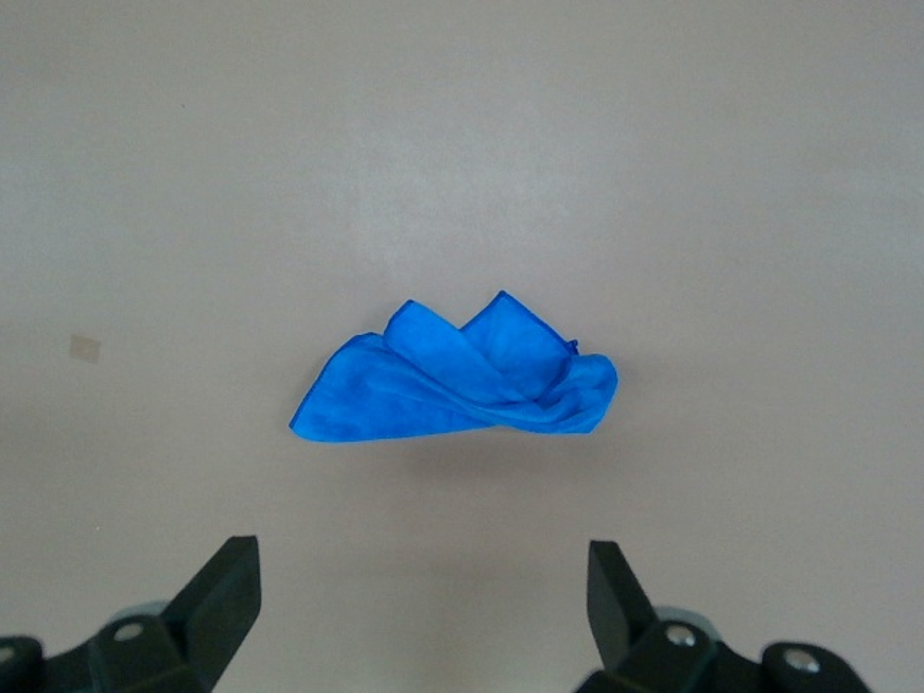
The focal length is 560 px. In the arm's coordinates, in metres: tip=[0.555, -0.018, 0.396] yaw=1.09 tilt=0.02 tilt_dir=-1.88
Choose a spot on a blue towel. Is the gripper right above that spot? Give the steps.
Blue towel: pixel (428, 376)
Where the gripper would land: (459, 362)
Gap right in the image ≈ -0.031 m
Gap up in the image ≈ -0.012 m
Image right, in the arm's axes = (cos(yaw), sin(yaw)) = (cos(1.09), sin(1.09)) = (0.462, 0.887)
Image up, in the arm's axes = (-sin(yaw), cos(yaw)) = (-0.887, 0.462)
Move = gap right × image right + gap up × image up = -0.031 × (0.462, 0.887) + (-0.012) × (-0.887, 0.462) = (-0.004, -0.033) m
Goal = tip + move = (0.555, -0.018) + (-0.004, -0.033) = (0.551, -0.051) m
Distance to move = √((-0.004)² + (-0.033)²) = 0.033 m
Lined up (within 0.02 m)? 0.033 ≥ 0.02, so no
